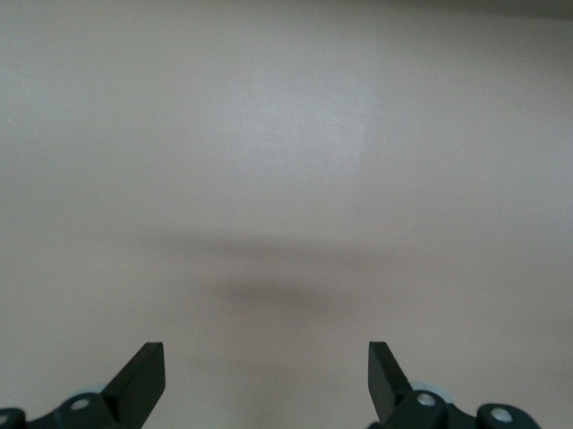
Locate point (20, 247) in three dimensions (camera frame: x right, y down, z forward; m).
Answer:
(-0.455, 0.049, 0.581)

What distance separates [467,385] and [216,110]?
2.097 feet

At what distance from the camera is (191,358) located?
0.607m

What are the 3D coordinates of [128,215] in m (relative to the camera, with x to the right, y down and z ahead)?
(-0.266, -0.004, 0.572)

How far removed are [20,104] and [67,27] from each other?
0.143 meters

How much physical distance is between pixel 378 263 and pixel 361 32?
0.366 m

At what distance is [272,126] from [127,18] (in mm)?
276

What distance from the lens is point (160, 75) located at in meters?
0.540

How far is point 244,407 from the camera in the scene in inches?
24.41

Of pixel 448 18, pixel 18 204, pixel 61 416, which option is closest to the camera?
pixel 61 416

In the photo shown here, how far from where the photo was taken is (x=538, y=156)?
21.79 inches

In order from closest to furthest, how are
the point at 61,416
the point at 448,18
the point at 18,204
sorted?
the point at 61,416 < the point at 448,18 < the point at 18,204

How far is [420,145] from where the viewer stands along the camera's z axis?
1.812ft

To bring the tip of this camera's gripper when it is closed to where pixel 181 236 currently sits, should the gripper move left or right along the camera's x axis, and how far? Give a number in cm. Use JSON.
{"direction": "left", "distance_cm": 16.9}

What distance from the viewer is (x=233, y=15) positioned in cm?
52.6

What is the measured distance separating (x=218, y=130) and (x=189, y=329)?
0.341 meters

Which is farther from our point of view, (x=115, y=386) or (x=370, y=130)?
(x=370, y=130)

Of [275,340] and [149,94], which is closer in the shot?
[149,94]

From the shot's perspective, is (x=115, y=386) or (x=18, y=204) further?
(x=18, y=204)

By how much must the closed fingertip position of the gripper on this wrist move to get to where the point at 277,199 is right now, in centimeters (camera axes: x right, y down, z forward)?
(-0.8, -9.3, 40.2)

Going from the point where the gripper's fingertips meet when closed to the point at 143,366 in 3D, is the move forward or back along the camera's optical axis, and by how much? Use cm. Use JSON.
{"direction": "back", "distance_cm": 3.4}

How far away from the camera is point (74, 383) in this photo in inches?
24.18

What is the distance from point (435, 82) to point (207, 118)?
1.189ft

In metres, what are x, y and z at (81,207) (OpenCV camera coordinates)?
(-0.344, -0.018, 0.571)

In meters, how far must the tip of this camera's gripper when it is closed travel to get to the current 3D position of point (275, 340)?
0.462

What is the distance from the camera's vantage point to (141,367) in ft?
0.421

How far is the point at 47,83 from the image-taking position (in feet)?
1.781
